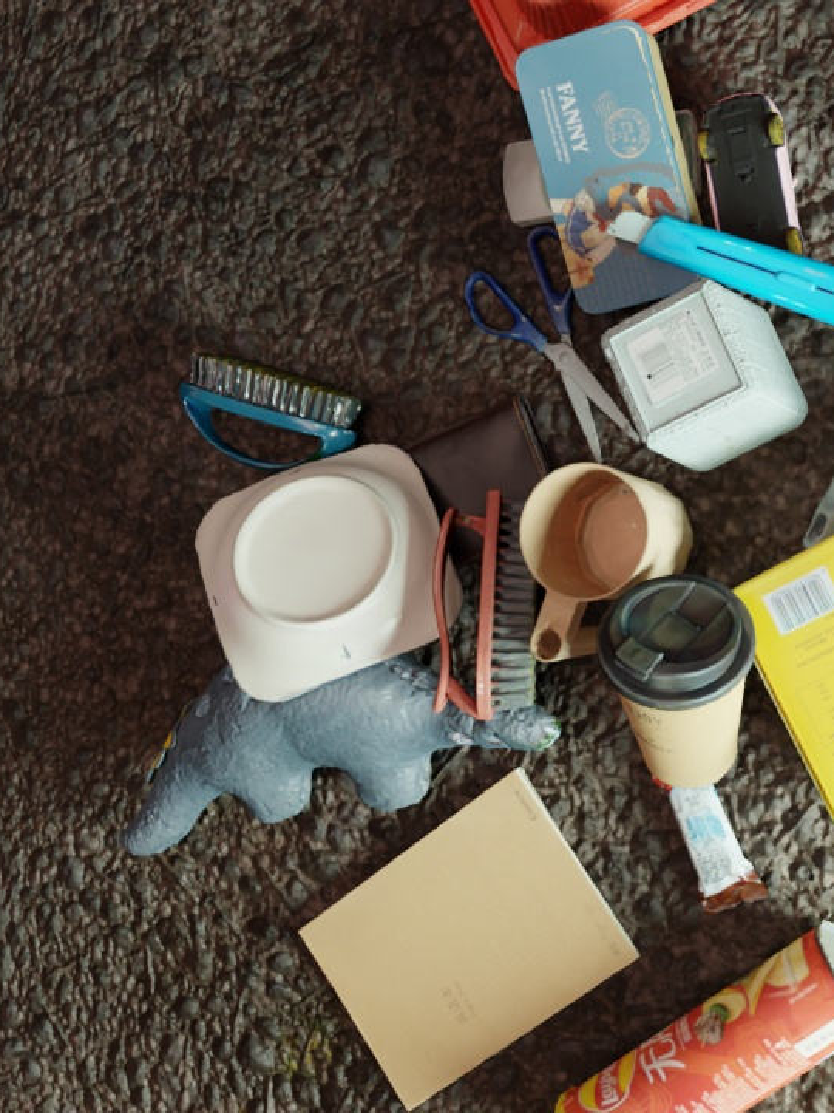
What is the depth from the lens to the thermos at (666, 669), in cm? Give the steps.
Edge pixels: (673, 574), (673, 789)
Physical span parallel to the image plane ≈ 13.0 cm
Span in pixels = 789 - 574 = 215 px
Focal length ≈ 1420 px
Distance from the camera = focal length · physical span / span in pixels = 1420 · 13.0 / 215 = 85.9 cm
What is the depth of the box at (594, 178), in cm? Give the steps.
Edge pixels: (581, 31), (651, 302)
Physical span parallel to the image plane ≈ 17.7 cm
Span in pixels = √((651 - 581)² + (302 - 31)²) = 280 px
Distance from the camera = focal length · physical span / span in pixels = 1420 · 17.7 / 280 = 89.8 cm
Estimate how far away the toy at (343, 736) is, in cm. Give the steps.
Edge pixels: (140, 805), (560, 727)
Physical span parallel to the image plane ≈ 29.4 cm
Span in pixels = √((560 - 140)² + (805 - 727)²) = 427 px
Distance from the camera = focal length · physical span / span in pixels = 1420 · 29.4 / 427 = 97.8 cm
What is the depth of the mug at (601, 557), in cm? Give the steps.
Edge pixels: (592, 461), (592, 655)
Physical span parallel to the image plane ≈ 12.3 cm
Span in pixels = 655 - 461 = 194 px
Distance from the camera = focal length · physical span / span in pixels = 1420 · 12.3 / 194 = 90.0 cm
